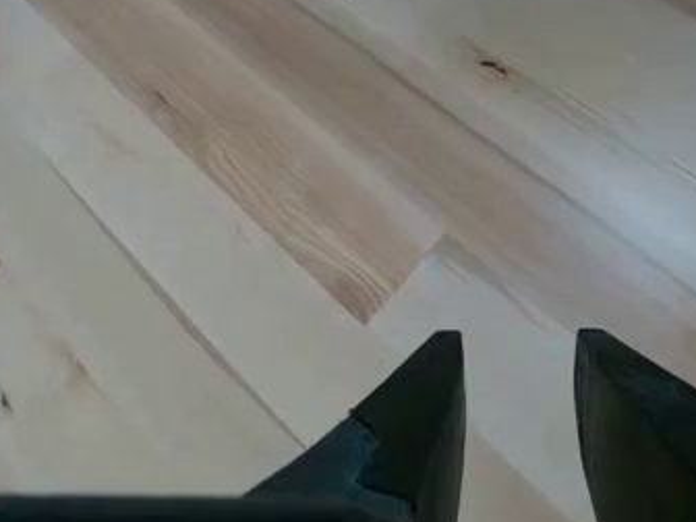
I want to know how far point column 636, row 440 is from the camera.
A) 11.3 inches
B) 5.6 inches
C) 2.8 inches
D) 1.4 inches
C)
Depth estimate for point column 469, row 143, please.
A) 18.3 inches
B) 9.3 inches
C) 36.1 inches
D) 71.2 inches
B)
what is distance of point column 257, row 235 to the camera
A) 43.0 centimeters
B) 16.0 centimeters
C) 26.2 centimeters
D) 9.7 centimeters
C)
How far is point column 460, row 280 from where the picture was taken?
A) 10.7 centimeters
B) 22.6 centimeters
B)
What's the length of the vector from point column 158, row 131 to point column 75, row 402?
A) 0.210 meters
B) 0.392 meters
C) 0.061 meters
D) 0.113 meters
D)
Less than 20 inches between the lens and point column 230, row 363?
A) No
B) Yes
B)
